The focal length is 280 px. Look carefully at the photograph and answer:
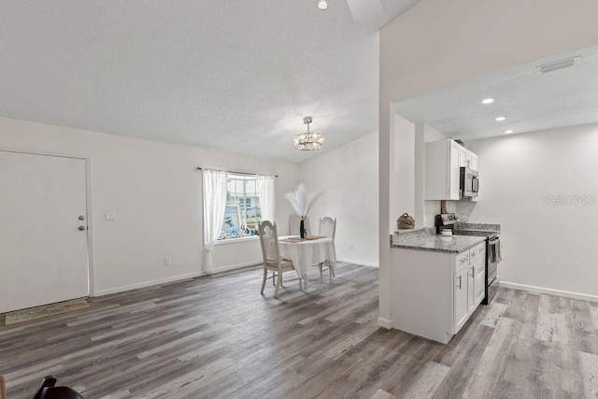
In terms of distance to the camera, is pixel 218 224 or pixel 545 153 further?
pixel 218 224

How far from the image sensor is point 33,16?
2.21 metres

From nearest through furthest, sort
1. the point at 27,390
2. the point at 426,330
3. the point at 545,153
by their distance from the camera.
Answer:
1. the point at 27,390
2. the point at 426,330
3. the point at 545,153

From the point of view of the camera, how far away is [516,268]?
4.29 metres

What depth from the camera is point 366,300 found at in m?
3.74

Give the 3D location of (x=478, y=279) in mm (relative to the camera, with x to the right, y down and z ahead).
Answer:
(2082, 930, 3262)

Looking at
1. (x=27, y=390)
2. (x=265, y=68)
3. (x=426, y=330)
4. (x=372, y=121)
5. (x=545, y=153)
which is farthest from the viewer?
(x=372, y=121)

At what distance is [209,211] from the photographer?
17.2 ft

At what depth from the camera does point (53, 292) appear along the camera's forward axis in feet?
12.3

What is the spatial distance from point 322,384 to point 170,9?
316cm

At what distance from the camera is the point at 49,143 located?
12.3ft

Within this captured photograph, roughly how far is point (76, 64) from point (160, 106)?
102 centimetres

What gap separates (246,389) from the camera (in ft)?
6.48

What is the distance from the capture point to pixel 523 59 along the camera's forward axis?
2.14 metres

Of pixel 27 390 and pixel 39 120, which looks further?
pixel 39 120

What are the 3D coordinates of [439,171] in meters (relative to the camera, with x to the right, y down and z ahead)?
(1.83, -0.37, 3.67)

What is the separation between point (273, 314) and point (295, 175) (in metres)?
4.11

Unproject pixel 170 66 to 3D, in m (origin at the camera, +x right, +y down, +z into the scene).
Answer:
(-1.35, -1.39, 2.96)

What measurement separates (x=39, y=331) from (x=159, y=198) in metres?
2.26

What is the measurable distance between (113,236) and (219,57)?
308 cm

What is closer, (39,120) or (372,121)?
(39,120)

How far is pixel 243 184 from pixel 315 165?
1.78 meters

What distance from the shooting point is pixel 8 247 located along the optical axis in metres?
3.46
